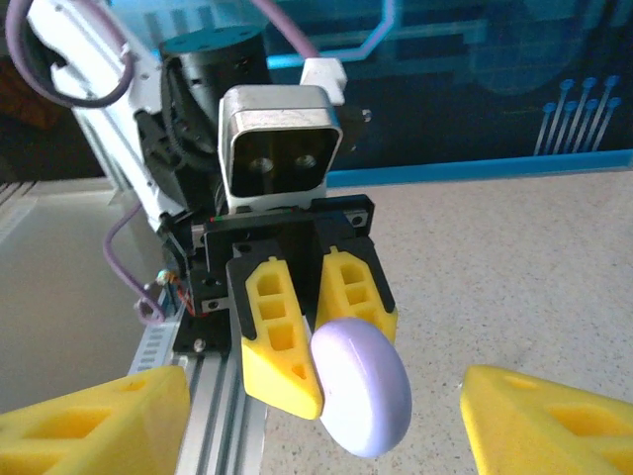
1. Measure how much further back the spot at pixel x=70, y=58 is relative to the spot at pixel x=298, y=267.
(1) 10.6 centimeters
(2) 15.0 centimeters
(2) 15.0 centimeters
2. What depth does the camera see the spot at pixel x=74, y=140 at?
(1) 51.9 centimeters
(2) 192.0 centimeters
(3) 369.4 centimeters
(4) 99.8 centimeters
(2) 192.0 centimeters
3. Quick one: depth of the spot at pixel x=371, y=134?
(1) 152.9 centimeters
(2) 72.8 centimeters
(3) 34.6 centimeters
(2) 72.8 centimeters
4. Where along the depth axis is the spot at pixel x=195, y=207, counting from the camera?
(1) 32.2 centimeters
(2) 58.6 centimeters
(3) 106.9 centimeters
(1) 32.2 centimeters
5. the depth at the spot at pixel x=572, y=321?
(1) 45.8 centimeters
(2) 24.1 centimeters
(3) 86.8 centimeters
(1) 45.8 centimeters
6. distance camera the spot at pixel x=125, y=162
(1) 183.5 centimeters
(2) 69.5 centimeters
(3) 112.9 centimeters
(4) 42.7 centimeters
(4) 42.7 centimeters
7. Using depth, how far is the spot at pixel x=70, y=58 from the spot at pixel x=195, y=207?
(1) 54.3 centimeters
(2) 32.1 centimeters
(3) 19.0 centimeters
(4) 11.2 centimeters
(3) 19.0 centimeters
